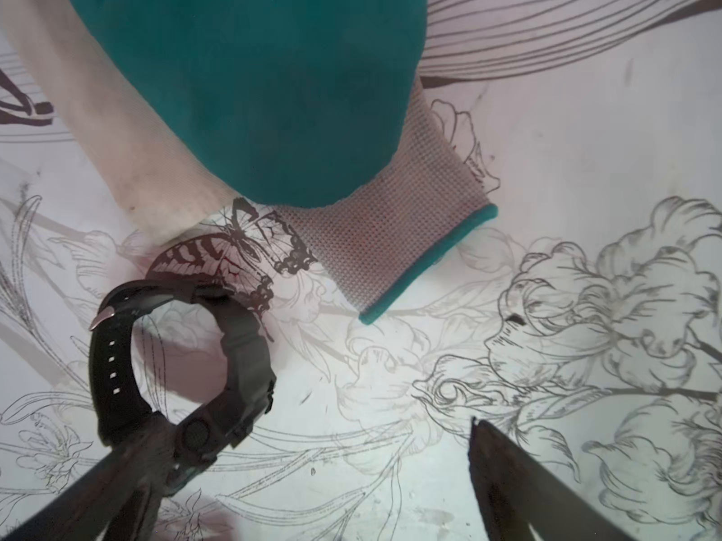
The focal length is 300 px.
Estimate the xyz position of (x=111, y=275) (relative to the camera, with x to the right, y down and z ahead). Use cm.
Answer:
(-11.9, 0.2, 13.1)

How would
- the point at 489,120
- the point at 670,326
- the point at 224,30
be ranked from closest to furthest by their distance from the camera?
the point at 224,30 < the point at 489,120 < the point at 670,326

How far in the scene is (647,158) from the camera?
0.139 m

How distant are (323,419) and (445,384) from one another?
61 millimetres

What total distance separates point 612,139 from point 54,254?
0.820 feet

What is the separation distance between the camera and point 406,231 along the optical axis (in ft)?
0.419

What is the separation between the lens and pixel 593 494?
0.553 feet

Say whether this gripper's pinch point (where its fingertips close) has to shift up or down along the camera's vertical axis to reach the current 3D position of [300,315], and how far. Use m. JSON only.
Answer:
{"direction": "up", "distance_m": 0.029}

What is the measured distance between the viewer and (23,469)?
146 mm

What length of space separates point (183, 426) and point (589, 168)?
0.596 ft

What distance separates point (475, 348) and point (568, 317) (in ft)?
0.138

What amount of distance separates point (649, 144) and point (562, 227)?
4.3 cm

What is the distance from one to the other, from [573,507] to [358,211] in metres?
0.097

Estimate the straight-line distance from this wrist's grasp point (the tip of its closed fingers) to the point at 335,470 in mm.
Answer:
79

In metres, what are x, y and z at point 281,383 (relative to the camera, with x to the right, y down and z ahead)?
(-0.040, 0.052, 0.147)

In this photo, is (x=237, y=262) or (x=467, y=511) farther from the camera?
(x=467, y=511)

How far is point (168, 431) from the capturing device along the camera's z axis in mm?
89

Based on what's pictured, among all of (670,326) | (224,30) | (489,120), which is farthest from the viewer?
(670,326)

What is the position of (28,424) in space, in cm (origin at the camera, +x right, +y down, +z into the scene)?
(-17.9, 7.8, 14.2)

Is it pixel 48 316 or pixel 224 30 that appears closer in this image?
pixel 224 30

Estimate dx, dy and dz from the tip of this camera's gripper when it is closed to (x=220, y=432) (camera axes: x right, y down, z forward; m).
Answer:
(-0.035, 0.003, 0.003)

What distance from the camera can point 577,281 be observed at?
0.147 metres

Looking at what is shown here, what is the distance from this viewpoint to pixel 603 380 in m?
0.157

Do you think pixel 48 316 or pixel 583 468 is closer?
pixel 48 316

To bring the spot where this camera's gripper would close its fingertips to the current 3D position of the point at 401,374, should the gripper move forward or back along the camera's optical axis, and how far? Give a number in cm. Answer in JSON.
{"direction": "forward", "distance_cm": 5.5}

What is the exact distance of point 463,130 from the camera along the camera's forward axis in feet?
0.432

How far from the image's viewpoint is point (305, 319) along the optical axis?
0.142 meters
